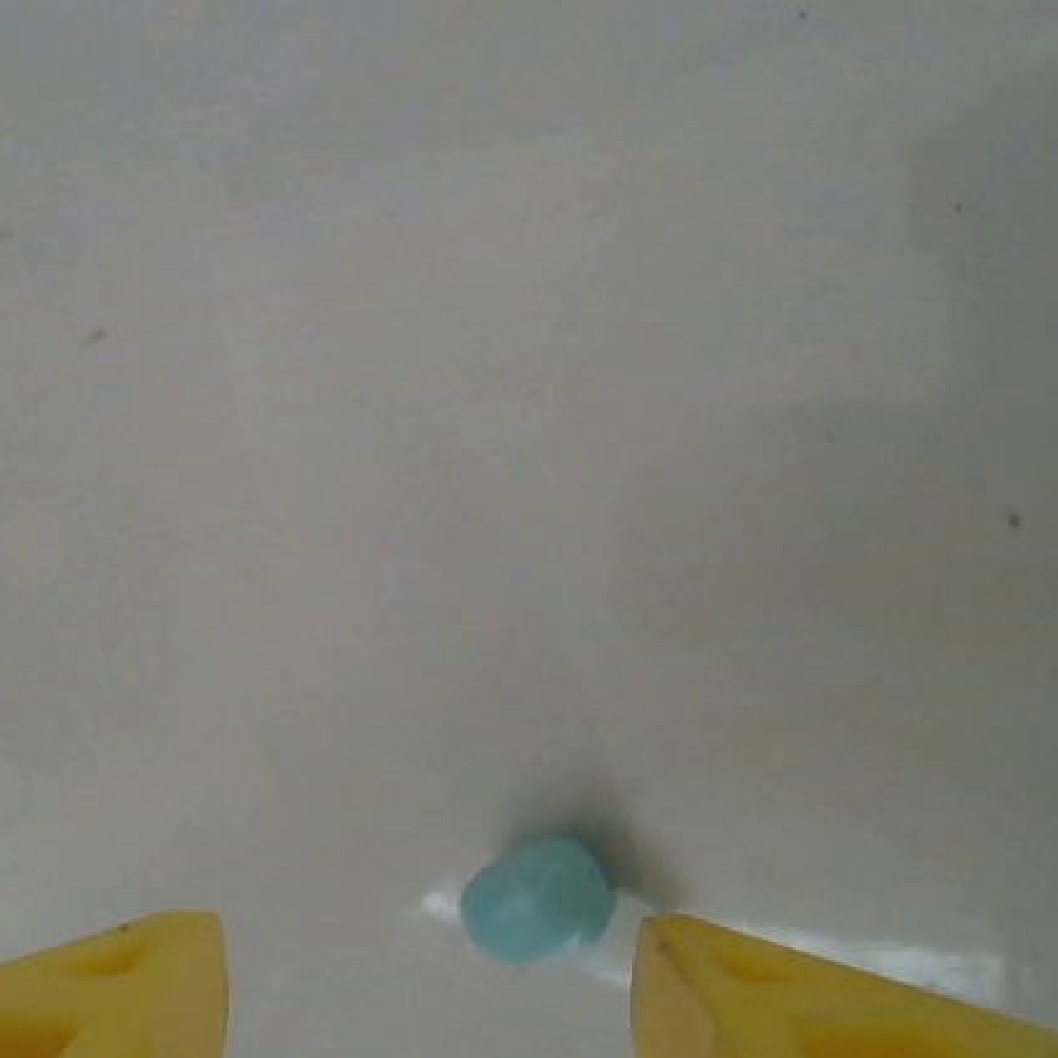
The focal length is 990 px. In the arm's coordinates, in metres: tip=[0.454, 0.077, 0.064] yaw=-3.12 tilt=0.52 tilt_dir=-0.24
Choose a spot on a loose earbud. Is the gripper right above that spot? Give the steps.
Loose earbud: pixel (535, 898)
Spot straight below the gripper: (597, 754)
Gap right in the image ≈ -0.003 m
Gap up in the image ≈ -0.017 m
Image right, in the arm's axes = (cos(yaw), sin(yaw)) = (cos(-3.12), sin(-3.12)) = (-1.000, -0.022)
Image up, in the arm's axes = (-sin(yaw), cos(yaw)) = (0.022, -1.000)
Move = gap right · image right + gap up · image up = -0.003 · (-1.000, -0.022) + (-0.017) · (0.022, -1.000) = (0.003, 0.017) m
Target = tip + move = (0.454, 0.077) + (0.003, 0.017) = (0.457, 0.094) m
Length of the move = √(0.003² + 0.017²) = 0.017 m
Lined up (within 0.02 m)? 0.017 < 0.02, so yes
